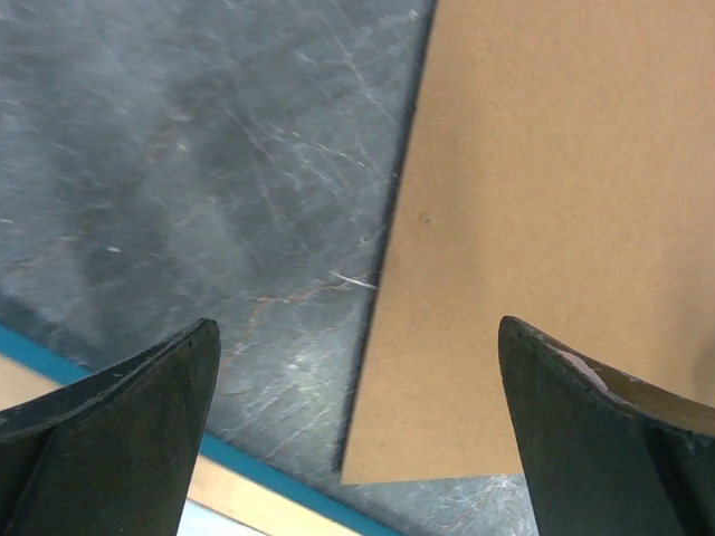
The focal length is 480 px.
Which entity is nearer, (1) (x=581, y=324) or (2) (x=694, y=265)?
(1) (x=581, y=324)

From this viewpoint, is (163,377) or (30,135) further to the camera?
(30,135)

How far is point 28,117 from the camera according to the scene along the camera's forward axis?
139 mm

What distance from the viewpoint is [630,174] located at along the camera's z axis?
0.236 meters

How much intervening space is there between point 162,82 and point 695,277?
290mm

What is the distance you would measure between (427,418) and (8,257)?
16.5 cm

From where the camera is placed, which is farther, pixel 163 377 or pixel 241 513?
pixel 241 513

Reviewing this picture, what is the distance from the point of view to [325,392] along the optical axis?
0.192 m

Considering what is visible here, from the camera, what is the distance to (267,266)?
0.174 meters

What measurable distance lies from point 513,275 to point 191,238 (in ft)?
0.451

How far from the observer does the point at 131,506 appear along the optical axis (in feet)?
0.304

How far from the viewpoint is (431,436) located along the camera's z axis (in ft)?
0.696

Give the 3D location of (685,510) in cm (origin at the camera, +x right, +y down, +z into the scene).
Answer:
(4.3, 3.2, 6.3)

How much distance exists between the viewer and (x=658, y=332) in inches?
10.49

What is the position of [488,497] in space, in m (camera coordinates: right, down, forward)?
(0.065, 0.114, 0.238)

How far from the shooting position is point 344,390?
0.640 ft

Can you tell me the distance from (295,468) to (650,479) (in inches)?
5.83
